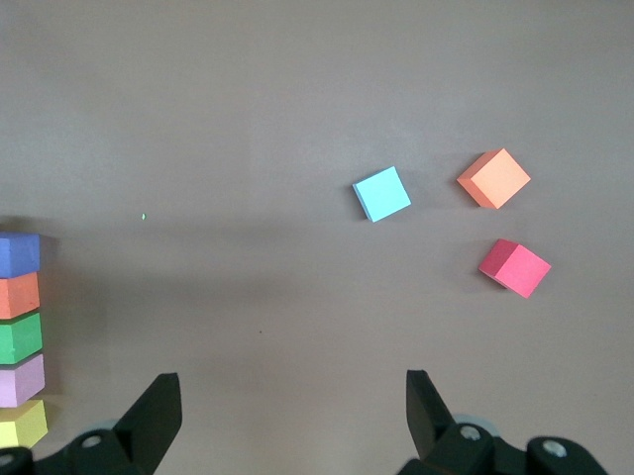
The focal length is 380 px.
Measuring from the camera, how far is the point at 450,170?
0.59m

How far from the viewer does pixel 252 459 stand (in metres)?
0.66

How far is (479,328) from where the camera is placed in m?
0.63

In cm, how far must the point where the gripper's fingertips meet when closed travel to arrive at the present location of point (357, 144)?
47.4

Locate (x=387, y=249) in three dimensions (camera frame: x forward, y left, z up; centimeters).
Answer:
(61.0, -10.9, -1.7)

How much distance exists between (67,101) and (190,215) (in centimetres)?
24.9

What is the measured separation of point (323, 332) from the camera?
2.062 ft

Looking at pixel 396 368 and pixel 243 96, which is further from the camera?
pixel 396 368

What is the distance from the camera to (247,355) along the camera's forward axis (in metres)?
0.63

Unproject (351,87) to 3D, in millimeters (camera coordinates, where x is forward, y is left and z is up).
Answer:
(574, -48, 228)

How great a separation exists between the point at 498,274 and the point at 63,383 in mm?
723

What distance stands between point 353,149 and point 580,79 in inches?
14.09

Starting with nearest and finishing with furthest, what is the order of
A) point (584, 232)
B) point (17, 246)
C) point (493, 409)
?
point (17, 246), point (584, 232), point (493, 409)

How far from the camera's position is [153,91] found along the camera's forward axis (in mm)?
573

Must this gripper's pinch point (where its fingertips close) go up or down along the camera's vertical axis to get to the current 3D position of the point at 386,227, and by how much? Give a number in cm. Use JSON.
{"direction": "up", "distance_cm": 7.9}

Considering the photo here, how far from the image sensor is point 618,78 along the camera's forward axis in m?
0.57

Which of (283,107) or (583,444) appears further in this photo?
(583,444)

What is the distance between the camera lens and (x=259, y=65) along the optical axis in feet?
1.87

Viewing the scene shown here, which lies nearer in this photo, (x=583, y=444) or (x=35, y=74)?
(x=35, y=74)

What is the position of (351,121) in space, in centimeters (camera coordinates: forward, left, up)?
(58.1, -4.8, 17.9)

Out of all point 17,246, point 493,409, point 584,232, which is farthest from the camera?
point 493,409

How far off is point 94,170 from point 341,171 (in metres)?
0.38

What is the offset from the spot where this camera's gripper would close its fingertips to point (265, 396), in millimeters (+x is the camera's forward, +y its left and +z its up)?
(480, 79, -206)

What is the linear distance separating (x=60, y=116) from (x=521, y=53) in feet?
2.30

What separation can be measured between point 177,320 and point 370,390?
1.120ft

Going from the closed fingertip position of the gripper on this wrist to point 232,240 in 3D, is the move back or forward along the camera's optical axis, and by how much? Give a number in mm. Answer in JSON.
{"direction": "forward", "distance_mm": 442}

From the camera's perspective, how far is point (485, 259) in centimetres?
60.6
